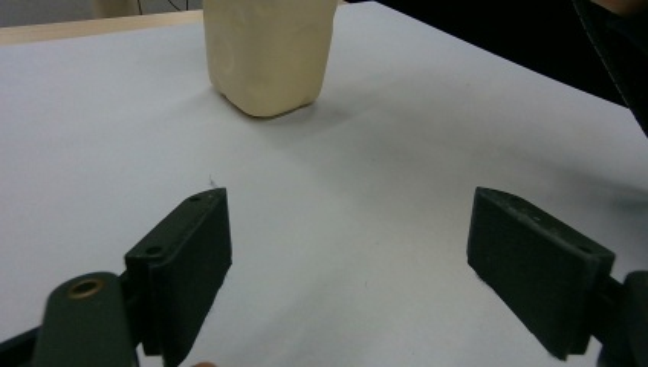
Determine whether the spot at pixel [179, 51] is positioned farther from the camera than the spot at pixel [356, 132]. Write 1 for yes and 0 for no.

1

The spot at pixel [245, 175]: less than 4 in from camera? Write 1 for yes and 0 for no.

0

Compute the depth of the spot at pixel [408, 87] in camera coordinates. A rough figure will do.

Around 15 in.

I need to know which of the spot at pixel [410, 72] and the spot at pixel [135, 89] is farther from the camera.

The spot at pixel [410, 72] is the more distant one.

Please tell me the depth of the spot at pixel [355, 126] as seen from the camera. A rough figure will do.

Somewhere near 12 in.

